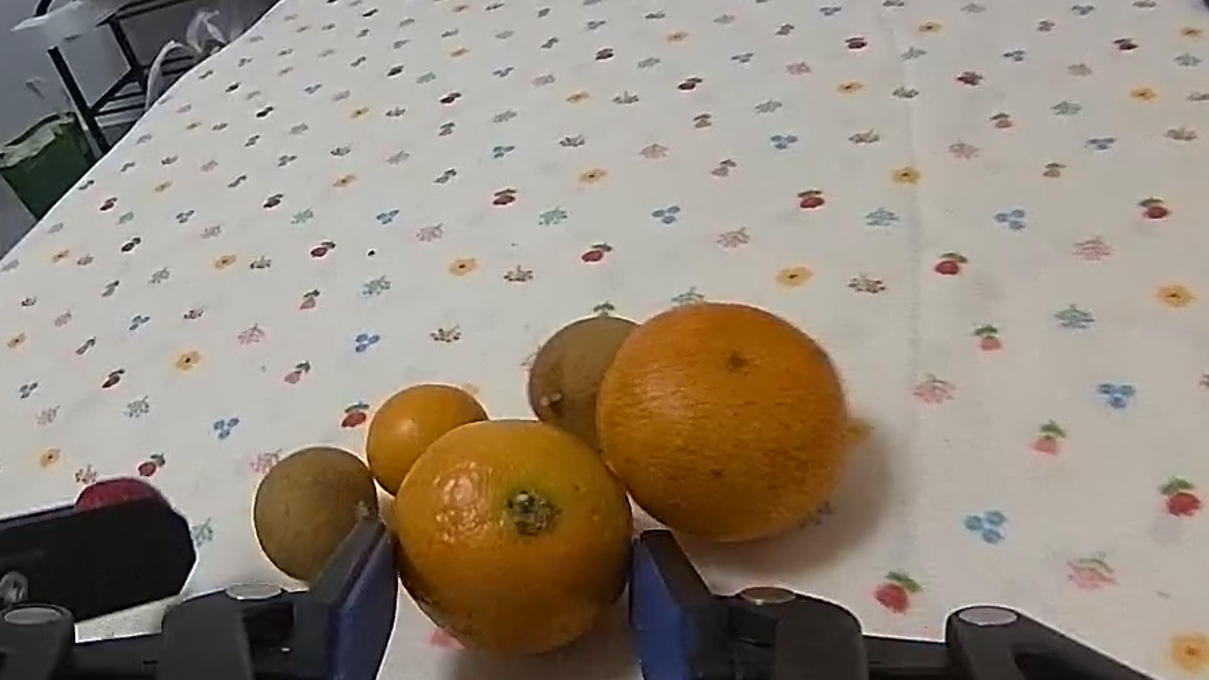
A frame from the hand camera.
Assuming the round orange near (508, 521) and the tiny orange fruit near (394, 423) were identical in real size, which would cover more pixels, the tiny orange fruit near (394, 423) or the round orange near (508, 521)?
a) the tiny orange fruit
b) the round orange
b)
Under the rule 'ignore the tiny orange fruit near (394, 423) unless it is the nearer of it and the round orange near (508, 521) to the lens', is the tiny orange fruit near (394, 423) ignored?
a) yes
b) no
a)
If the camera wanted to lean toward the tiny orange fruit near (394, 423), which way would it lean, left or right?
a) left
b) right
a)
Trimming one side off the image so that the tiny orange fruit near (394, 423) stays in, which side goes, the right or left?
a) left
b) right
b)
